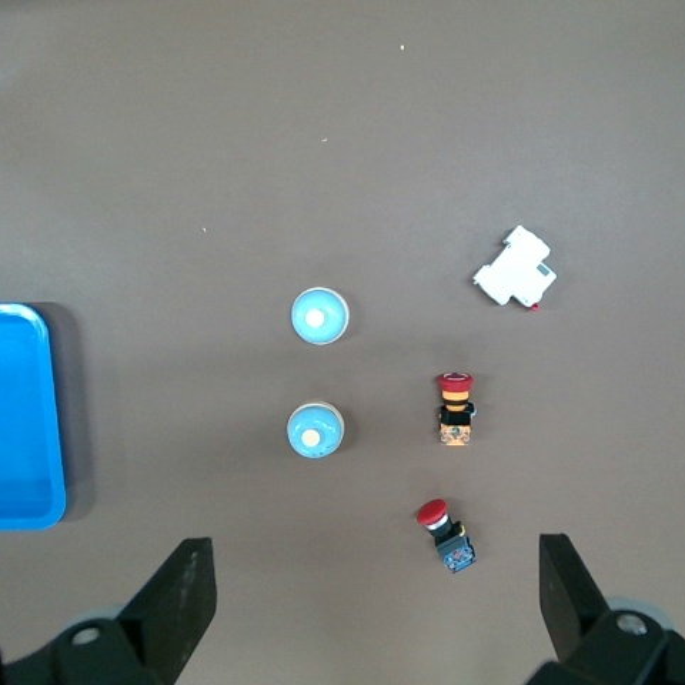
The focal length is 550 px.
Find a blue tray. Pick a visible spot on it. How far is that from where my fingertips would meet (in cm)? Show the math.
Where the fingertips would meet: pixel (376, 545), depth ~ 16.4 cm
Blue tray: pixel (7, 467), depth ~ 66.0 cm
Forward = object depth - fingertip depth = 66.0 - 16.4 = 49.6 cm
Right of the fingertips ~ -47.8 cm
Down from the fingertips ~ 8.8 cm
Straight-line distance = sqrt(forward**2 + right**2 + down**2) = sqrt(49.6**2 + (-47.8)**2 + 8.8**2) = 69.4 cm
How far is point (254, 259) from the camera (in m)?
0.62
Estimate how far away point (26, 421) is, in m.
0.65
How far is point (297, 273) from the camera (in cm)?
62.1
